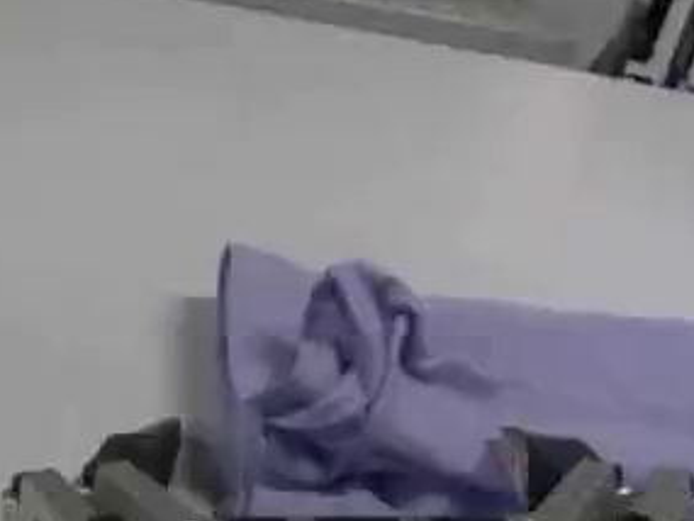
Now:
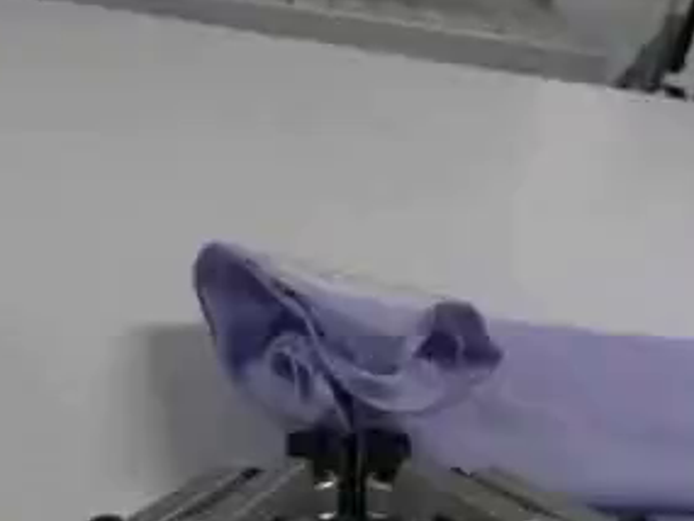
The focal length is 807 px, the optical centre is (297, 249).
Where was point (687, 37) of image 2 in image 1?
[656, 26]
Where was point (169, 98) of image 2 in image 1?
[127, 67]
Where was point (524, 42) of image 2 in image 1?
[493, 27]
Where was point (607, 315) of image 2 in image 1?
[543, 282]
